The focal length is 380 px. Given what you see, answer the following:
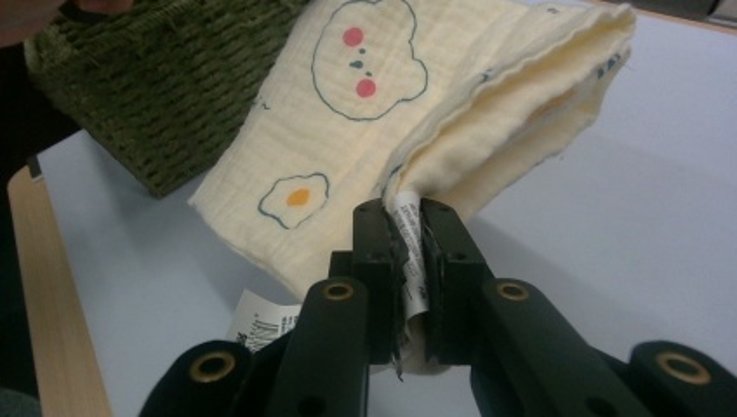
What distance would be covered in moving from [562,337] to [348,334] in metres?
0.033

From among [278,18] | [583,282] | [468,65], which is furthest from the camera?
[278,18]

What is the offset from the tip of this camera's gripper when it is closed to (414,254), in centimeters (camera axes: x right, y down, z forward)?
(0.2, 0.4, -2.5)

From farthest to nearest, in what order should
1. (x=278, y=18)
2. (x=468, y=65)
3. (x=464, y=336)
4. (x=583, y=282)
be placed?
(x=278, y=18), (x=583, y=282), (x=468, y=65), (x=464, y=336)

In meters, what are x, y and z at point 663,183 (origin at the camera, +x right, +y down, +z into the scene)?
(0.185, -0.015, 0.235)

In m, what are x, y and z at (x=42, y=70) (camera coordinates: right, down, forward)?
(-0.190, -0.081, 0.220)

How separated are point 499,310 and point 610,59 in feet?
0.337

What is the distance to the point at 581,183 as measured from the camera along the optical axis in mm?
247

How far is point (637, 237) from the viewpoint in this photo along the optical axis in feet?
0.715

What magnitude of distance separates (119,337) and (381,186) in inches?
9.15

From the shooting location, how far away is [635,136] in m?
0.260

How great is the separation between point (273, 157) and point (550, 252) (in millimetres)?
168

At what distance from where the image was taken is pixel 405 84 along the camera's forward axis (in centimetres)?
14.9

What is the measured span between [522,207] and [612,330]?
8.7 cm

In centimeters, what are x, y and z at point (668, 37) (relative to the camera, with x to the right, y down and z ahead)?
(25.0, -14.2, 31.2)

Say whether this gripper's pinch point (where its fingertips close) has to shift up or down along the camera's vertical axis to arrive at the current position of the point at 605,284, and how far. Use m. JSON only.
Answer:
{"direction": "down", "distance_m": 0.035}

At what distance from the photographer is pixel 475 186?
12.3cm

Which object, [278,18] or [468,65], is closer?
[468,65]

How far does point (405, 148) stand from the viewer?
112 millimetres

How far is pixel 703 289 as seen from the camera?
195 mm

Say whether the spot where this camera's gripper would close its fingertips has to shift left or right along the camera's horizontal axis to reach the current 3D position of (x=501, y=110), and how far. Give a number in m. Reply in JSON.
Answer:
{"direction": "right", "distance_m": 0.029}

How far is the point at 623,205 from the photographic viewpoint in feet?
0.760

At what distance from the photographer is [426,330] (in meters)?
0.084

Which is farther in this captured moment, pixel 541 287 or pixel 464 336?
pixel 541 287

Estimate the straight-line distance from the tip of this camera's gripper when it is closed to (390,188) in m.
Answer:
0.014

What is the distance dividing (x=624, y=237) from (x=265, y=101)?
0.700 feet
